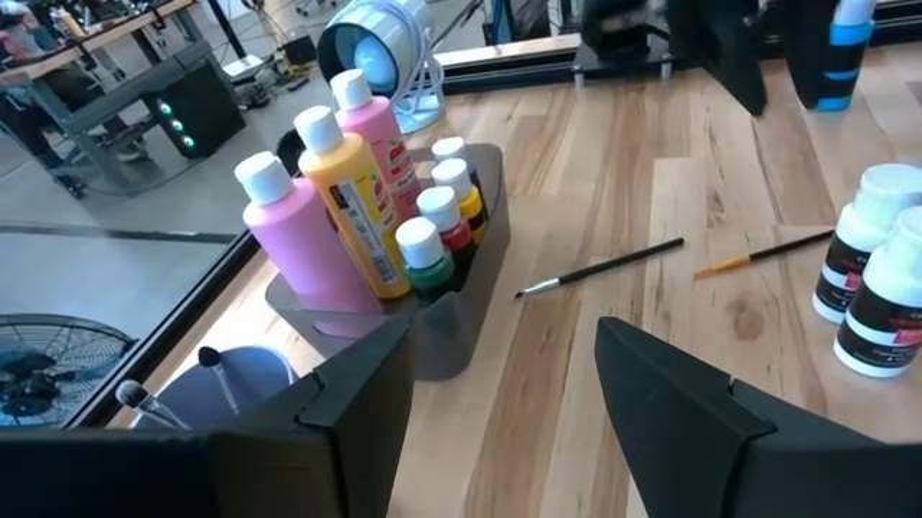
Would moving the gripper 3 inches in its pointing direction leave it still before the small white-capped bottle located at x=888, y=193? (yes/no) Yes
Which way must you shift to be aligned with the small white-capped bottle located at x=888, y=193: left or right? Right
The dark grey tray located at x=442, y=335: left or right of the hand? Left
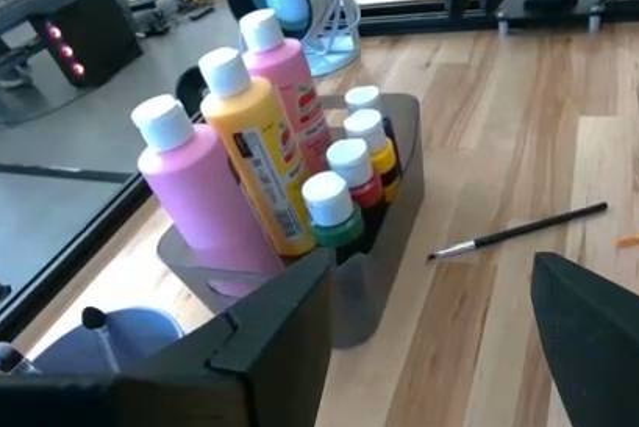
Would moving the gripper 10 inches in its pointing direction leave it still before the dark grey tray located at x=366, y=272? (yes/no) No
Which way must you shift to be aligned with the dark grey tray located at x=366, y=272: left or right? Left
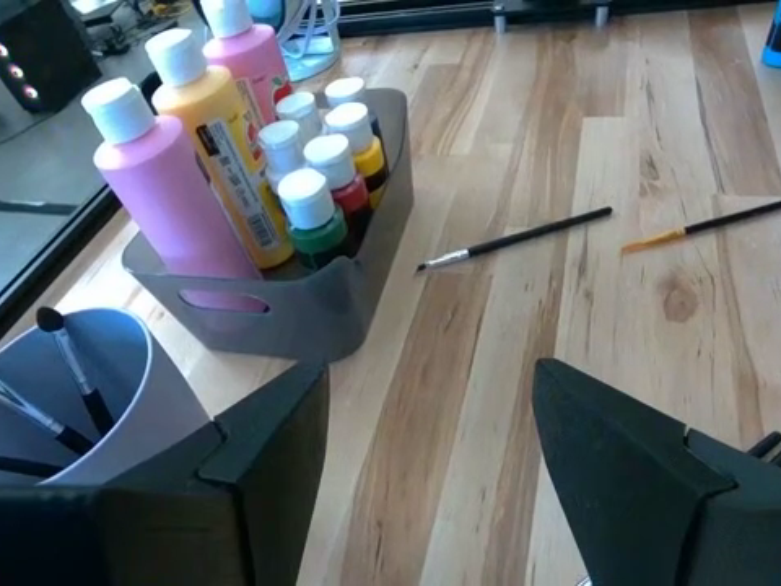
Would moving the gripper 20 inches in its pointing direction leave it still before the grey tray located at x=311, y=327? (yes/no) No
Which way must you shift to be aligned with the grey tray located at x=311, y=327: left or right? Left
